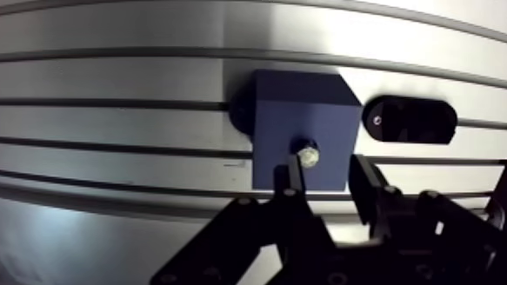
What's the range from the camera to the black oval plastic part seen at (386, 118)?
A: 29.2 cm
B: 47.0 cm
A
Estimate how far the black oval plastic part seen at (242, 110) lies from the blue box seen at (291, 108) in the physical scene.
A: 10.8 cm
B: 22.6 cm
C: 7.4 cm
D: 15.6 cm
C
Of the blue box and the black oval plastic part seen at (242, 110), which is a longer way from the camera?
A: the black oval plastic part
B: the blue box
A
